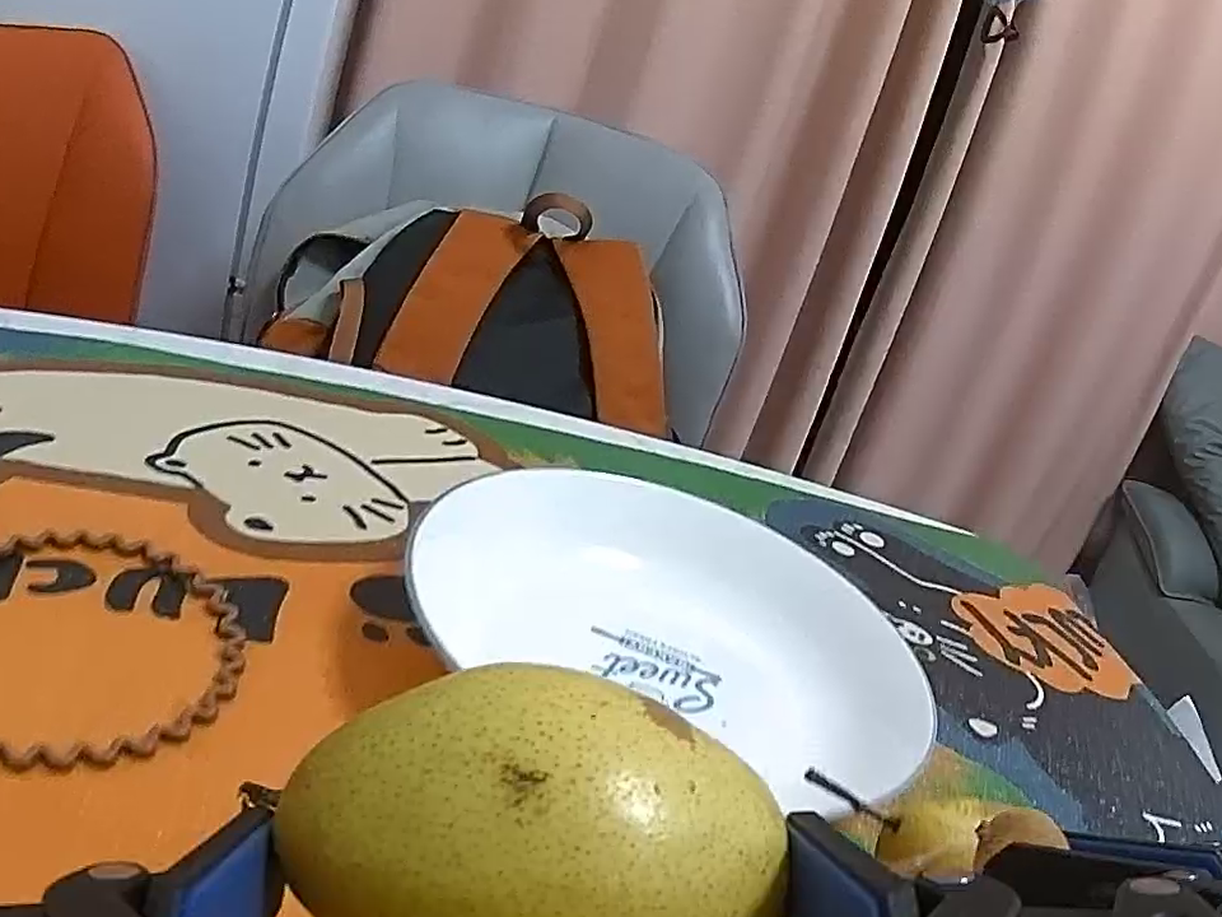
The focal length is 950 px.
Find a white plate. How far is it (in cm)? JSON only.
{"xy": [647, 586], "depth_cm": 40.9}
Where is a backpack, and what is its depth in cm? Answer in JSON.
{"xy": [463, 299], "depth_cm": 78.5}
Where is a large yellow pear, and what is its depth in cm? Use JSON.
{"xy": [533, 845], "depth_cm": 11.7}
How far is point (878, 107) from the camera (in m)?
1.411
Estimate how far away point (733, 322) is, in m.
0.858
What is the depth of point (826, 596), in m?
0.403
